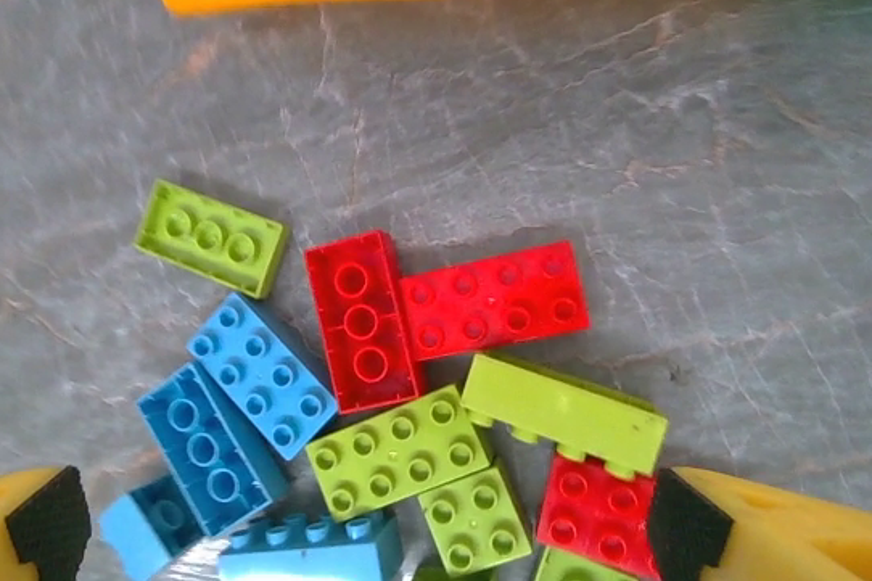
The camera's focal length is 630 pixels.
Input: State whether the lime green lego at (423, 443) lies to the right or left of the lime green brick at (222, 242) as seen in the image.
Output: Right
Input: Is the lime green lego at (423, 443) down or up from the lime green brick at (222, 242) as it appears in the image?
Output: Down
Input: Which way must the lime green lego at (423, 443) move to reach the blue brick at (251, 353), left or right?
Output: Left
Input: From the blue brick at (251, 353), is the lime green lego at (423, 443) down or up in the frame?
Output: Down
